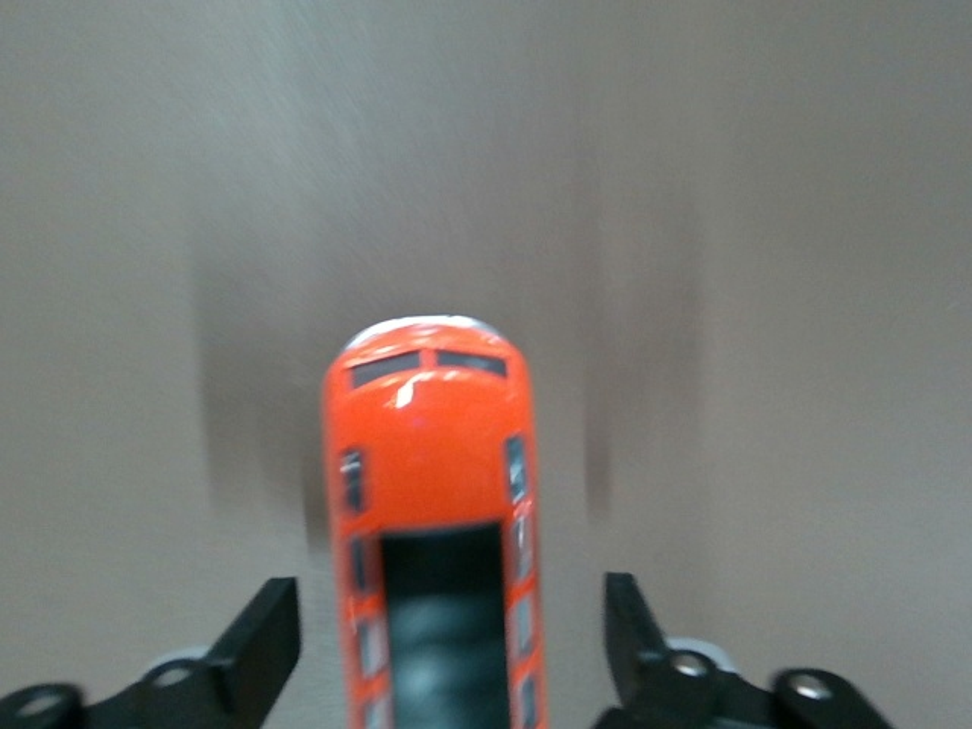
Depth reading at the bus? Round it. Say it as you would aloud.
Answer: Thirteen centimetres.
My camera shows the bus; should I move up or down in this frame to point straight at it?
Answer: Up.
